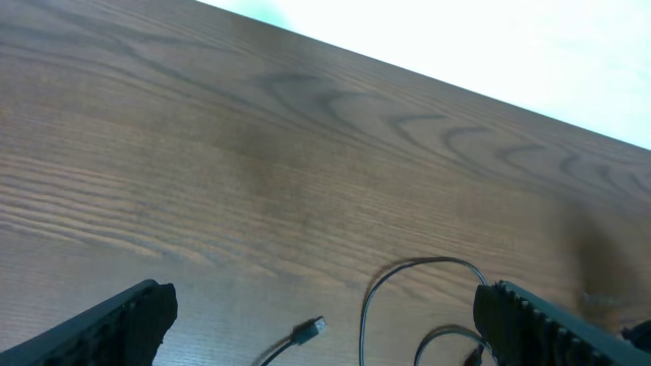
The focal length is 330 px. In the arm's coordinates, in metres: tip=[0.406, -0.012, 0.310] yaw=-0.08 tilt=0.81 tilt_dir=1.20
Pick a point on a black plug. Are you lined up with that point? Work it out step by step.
Black plug: at (309, 328)
Going straight down, the gripper lands at: (246, 291)
Error right in the picture ≈ 0.076 m
Error up in the picture ≈ -0.042 m
Picture right, in the arm's axes = (cos(yaw), sin(yaw)) = (cos(-0.08), sin(-0.08)) = (0.997, -0.080)
Picture up, in the arm's axes = (-sin(yaw), cos(yaw)) = (0.080, 0.997)
Move = error right × picture right + error up × picture up = 0.076 × (0.997, -0.080) + (-0.042) × (0.080, 0.997) = (0.072, -0.048) m
Target = tip + move = (0.406, -0.012) + (0.072, -0.048) = (0.478, -0.060) m
Distance to move = √(0.072² + (-0.048)²) = 0.087 m
Lined up (within 0.02 m)? 0.087 ≥ 0.02, so no
